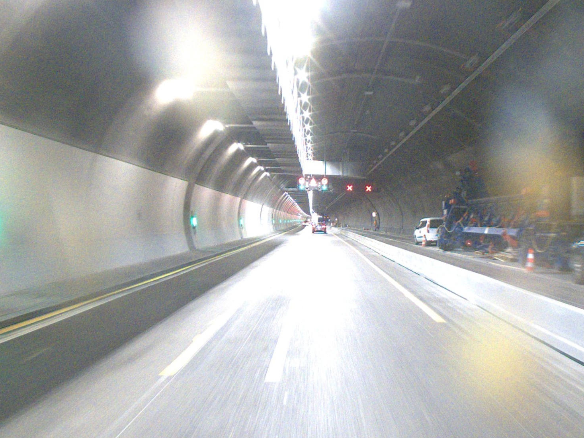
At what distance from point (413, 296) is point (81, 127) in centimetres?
862

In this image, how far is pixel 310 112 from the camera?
38258mm

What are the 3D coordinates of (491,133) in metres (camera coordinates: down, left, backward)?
(-4.00, -9.80, -31.12)

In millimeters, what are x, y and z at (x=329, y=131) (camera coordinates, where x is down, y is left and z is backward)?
(-6291, -2808, -48724)

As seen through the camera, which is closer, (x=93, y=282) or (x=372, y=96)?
(x=93, y=282)

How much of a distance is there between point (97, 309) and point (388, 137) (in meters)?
39.6

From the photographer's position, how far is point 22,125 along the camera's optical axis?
12.8 metres

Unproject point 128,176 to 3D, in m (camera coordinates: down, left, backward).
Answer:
(-1.26, 5.06, -20.30)

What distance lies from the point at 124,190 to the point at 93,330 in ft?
37.4

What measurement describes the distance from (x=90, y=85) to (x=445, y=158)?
1272 inches

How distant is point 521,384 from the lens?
607cm

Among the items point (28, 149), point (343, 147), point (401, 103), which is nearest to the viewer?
point (28, 149)

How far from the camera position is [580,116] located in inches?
867

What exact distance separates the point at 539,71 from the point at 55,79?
15.8 metres

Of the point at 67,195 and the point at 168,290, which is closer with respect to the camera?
the point at 168,290

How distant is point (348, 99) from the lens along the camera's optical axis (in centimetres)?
3636

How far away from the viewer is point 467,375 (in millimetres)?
6399

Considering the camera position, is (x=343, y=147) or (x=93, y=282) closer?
(x=93, y=282)

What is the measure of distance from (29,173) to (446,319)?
895 cm

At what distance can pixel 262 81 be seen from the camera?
18.7 metres

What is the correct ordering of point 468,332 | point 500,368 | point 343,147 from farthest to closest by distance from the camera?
point 343,147
point 468,332
point 500,368

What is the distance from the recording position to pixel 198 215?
3280 cm

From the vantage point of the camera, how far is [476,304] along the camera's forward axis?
1201 cm
